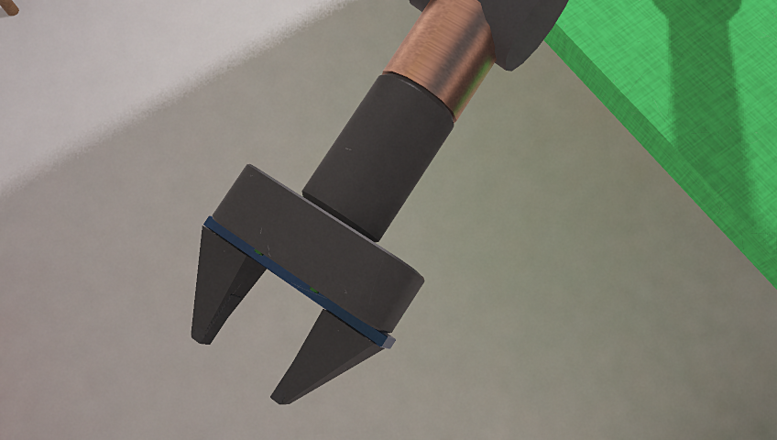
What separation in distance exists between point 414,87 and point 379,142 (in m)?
0.032

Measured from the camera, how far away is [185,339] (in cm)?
129.8

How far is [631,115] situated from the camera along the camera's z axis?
0.558 metres

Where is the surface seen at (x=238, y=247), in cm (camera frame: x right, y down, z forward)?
(-7.5, 1.4, 33.9)

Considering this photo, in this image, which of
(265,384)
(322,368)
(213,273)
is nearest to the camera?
(322,368)

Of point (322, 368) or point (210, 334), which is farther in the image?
point (210, 334)

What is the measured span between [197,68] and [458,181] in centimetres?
63.8

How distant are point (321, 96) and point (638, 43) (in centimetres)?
99.2

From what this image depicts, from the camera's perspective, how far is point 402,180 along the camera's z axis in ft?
1.077

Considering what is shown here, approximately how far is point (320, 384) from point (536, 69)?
1.306m

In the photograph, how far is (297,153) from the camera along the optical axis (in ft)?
4.722

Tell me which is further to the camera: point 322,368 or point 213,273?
point 213,273

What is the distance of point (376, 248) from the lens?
306 millimetres

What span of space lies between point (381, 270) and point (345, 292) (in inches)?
0.74

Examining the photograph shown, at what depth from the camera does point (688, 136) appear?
540 mm

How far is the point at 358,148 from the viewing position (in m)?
0.323

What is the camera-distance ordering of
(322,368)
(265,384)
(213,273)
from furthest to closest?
1. (265,384)
2. (213,273)
3. (322,368)

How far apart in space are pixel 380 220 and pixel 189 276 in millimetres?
1093

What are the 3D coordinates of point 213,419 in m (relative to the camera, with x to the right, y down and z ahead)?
(-0.322, 0.366, 1.245)

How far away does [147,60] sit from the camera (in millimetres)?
1525

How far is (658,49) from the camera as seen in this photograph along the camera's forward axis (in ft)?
1.869

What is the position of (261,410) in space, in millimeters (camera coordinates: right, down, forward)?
(-234, 351, 1250)
